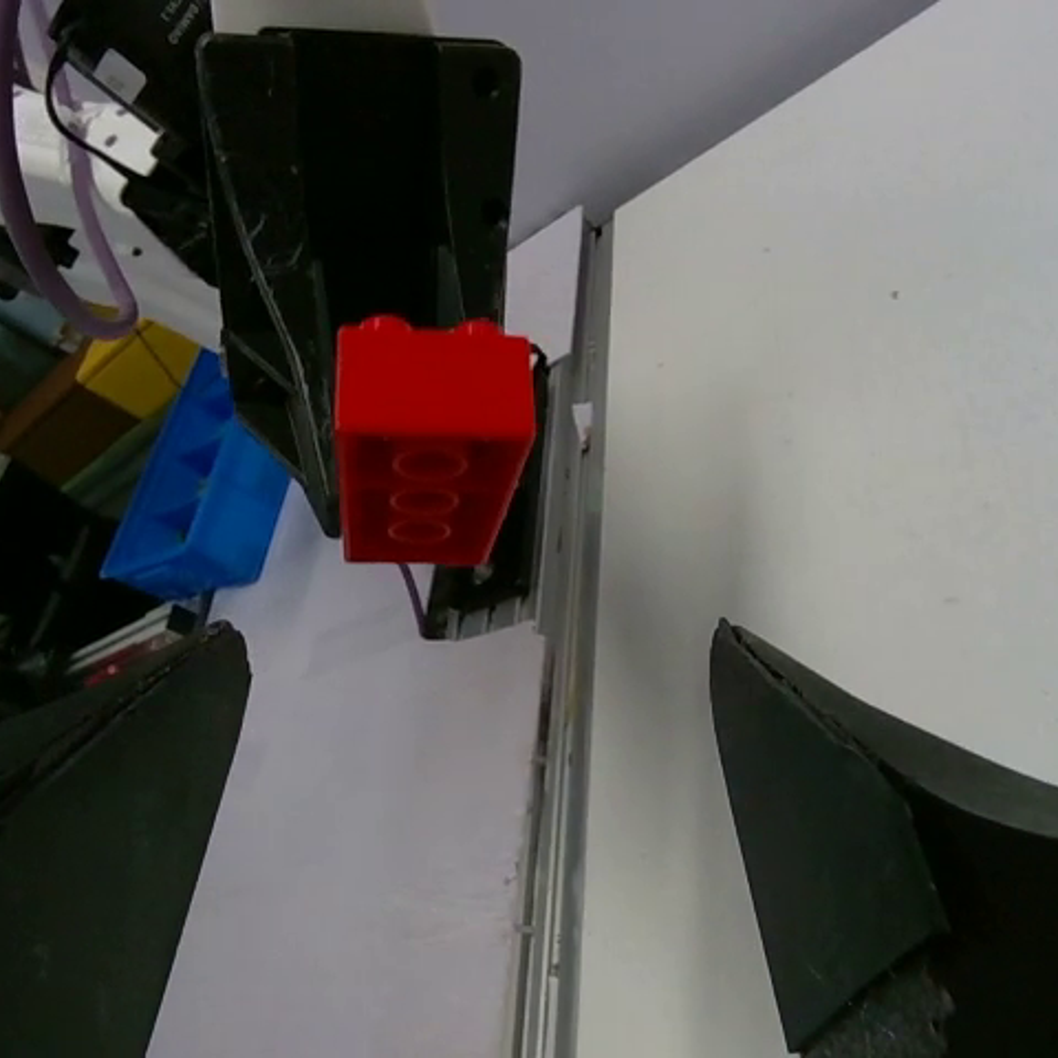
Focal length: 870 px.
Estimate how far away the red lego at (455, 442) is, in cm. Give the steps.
True size ≈ 3.1 cm
Edges: (336, 438), (532, 446)
Size in pixels = √((532 - 336)² + (446 - 438)²) = 196 px
Depth = focal length × true size / size in pixels = 870 × 3.1 / 196 = 13.8 cm
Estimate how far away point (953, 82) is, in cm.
54.3
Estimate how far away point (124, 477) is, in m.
3.660
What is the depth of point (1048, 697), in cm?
34.2
